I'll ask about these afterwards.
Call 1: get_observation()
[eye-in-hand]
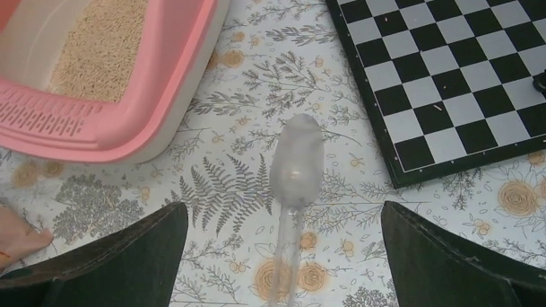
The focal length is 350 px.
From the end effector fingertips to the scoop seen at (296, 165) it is 24.8 centimeters.
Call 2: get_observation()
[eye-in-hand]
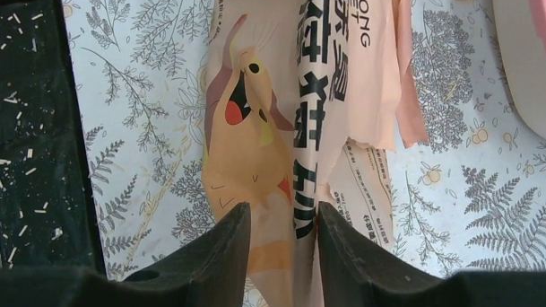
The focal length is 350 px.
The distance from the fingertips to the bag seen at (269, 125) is 4.9 centimeters.
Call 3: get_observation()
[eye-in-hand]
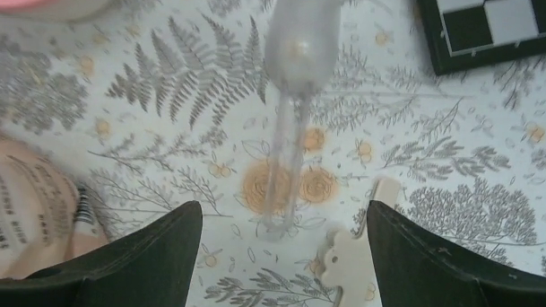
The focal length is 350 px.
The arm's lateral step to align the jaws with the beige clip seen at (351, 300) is 5.2 centimeters to the right.
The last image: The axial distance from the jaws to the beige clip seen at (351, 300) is 1.7 centimeters.
